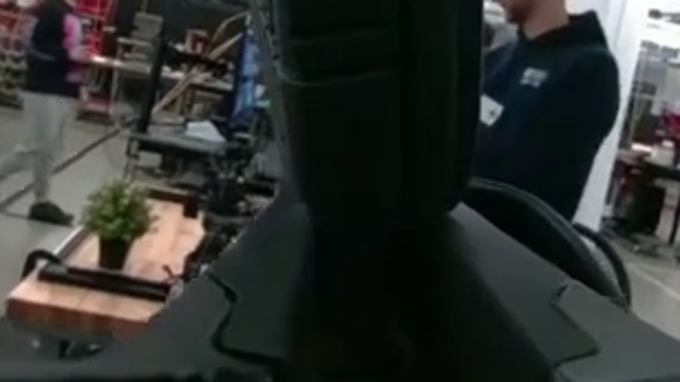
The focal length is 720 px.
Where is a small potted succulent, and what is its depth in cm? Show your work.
Location: (118, 215)
Edge pixels: (97, 246), (137, 185)
Span in pixels = √((137 − 97)² + (246 − 185)²) = 73 px
Actual span ≈ 18.4 cm
Distance = focal length × actual span ÷ span in pixels = 720 × 18.4 ÷ 73 = 181.5 cm
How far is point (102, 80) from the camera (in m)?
5.92
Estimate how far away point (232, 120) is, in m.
3.29
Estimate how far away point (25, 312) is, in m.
1.56
